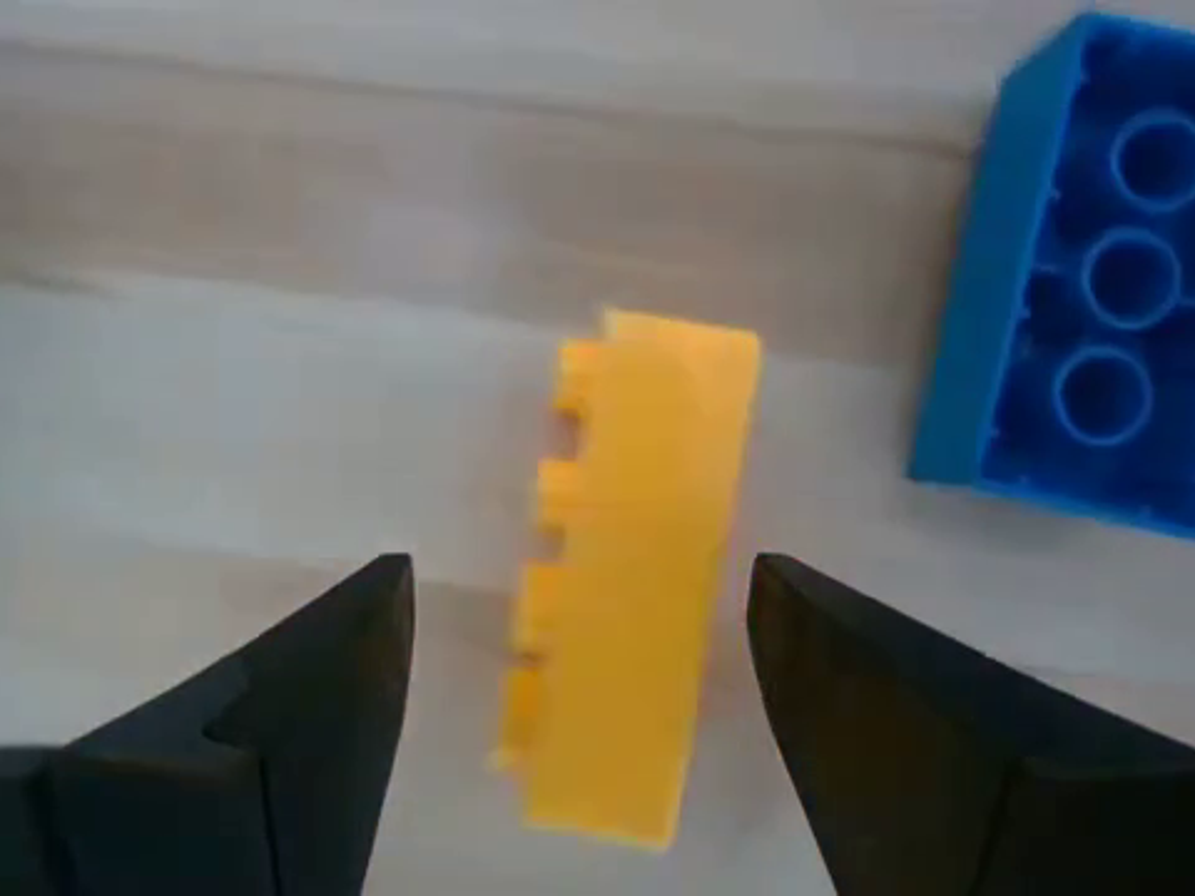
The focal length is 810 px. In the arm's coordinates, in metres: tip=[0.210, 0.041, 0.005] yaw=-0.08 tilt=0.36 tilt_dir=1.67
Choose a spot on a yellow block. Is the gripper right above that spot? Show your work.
Yellow block: at (636, 568)
Where the gripper would land: (585, 589)
Gap right in the picture ≈ 0.007 m
Gap up in the picture ≈ 0.004 m
Picture right, in the arm's axes = (cos(yaw), sin(yaw)) = (cos(-0.08), sin(-0.08)) = (0.997, -0.080)
Picture up, in the arm's axes = (-sin(yaw), cos(yaw)) = (0.080, 0.997)
Move = gap right × picture right + gap up × picture up = 0.007 × (0.997, -0.080) + 0.004 × (0.080, 0.997) = (0.007, 0.003) m
Target = tip + move = (0.210, 0.041) + (0.007, 0.003) = (0.217, 0.044) m
Distance to move = √(0.007² + 0.003²) = 0.008 m
Lined up (within 0.02 m)? 0.008 < 0.02, so yes
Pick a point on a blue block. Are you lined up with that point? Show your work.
Blue block: at (1104, 319)
Where the gripper would land: (585, 589)
Gap right in the picture ≈ 0.070 m
Gap up in the picture ≈ 0.037 m
Picture right, in the arm's axes = (cos(yaw), sin(yaw)) = (cos(-0.08), sin(-0.08)) = (0.997, -0.080)
Picture up, in the arm's axes = (-sin(yaw), cos(yaw)) = (0.080, 0.997)
Move = gap right × picture right + gap up × picture up = 0.070 × (0.997, -0.080) + 0.037 × (0.080, 0.997) = (0.073, 0.031) m
Target = tip + move = (0.210, 0.041) + (0.073, 0.031) = (0.283, 0.072) m
Distance to move = √(0.073² + 0.031²) = 0.079 m
Lined up (within 0.02 m)? 0.079 ≥ 0.02, so no
